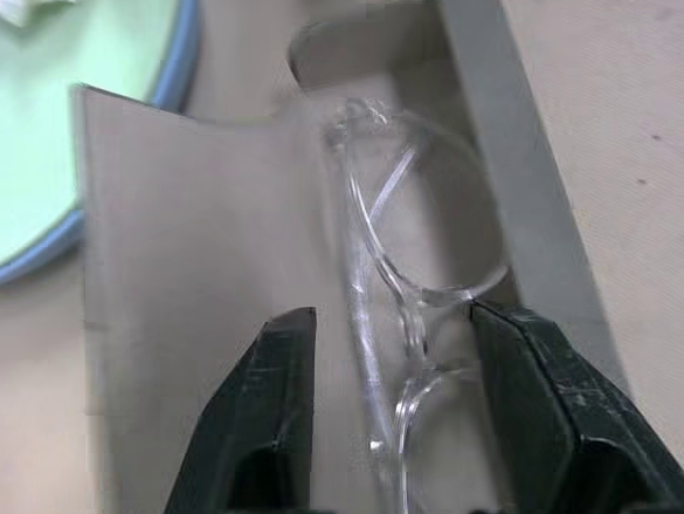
The distance between the lens and the spot at [656, 405] is 4.4 inches.
Of the spot at [68, 217] and the spot at [414, 425], the one in front from the camera's view is the spot at [414, 425].
Comparing how far the spot at [478, 453] and the spot at [319, 213] are from the camera, the nearer is the spot at [478, 453].
Out of the spot at [111, 72] and the spot at [387, 34], closest to the camera is the spot at [387, 34].
